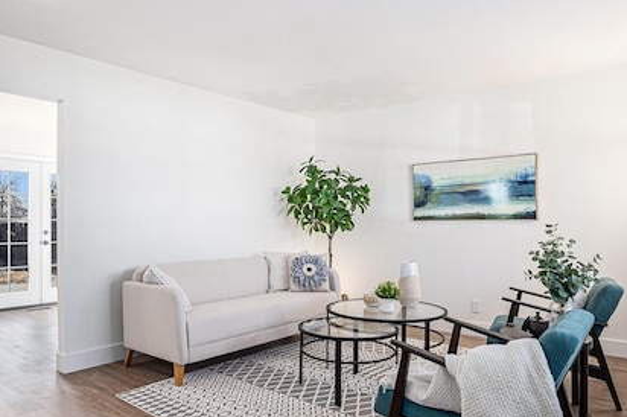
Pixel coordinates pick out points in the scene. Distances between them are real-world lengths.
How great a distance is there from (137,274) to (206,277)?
0.61 meters

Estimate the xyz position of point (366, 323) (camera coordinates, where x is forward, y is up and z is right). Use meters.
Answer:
(3.75, -0.89, 0.40)

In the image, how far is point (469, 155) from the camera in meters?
5.09

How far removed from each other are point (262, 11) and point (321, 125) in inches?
130

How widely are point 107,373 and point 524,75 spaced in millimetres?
4449

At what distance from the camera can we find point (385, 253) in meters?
5.67

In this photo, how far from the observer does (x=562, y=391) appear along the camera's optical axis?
205cm

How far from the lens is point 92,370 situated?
378 cm

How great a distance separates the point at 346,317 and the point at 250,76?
2406 millimetres

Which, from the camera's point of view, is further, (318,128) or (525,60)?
(318,128)

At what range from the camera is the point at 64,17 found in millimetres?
3078

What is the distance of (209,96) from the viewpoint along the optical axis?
495 cm

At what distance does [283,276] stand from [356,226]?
53.1 inches

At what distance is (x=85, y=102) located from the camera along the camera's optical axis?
3.88 meters

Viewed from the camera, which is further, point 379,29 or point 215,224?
point 215,224

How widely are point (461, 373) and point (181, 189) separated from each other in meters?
3.41

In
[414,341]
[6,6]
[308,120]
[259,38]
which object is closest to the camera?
[6,6]

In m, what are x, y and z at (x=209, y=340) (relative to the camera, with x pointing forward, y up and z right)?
(3.61, -1.00, -0.80)

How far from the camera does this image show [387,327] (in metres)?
3.70

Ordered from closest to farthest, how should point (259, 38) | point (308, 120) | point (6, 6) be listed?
point (6, 6) < point (259, 38) < point (308, 120)

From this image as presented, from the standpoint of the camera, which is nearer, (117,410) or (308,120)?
(117,410)

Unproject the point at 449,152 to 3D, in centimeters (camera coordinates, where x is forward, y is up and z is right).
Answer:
(522, 59, 145)

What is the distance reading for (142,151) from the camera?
4.30 metres
